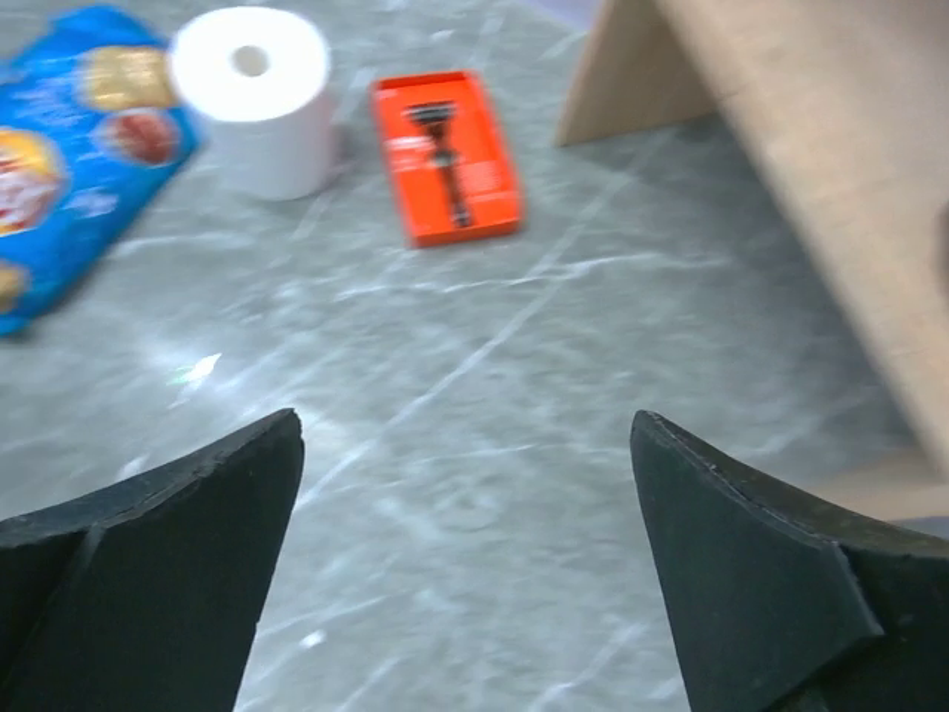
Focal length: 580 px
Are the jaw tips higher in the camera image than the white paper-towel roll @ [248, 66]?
no
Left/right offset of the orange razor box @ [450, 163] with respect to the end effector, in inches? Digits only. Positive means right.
-1.2
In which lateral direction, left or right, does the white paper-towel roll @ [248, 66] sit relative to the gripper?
left
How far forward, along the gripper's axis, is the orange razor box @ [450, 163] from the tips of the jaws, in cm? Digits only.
38.8
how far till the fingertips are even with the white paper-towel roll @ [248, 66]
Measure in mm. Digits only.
369
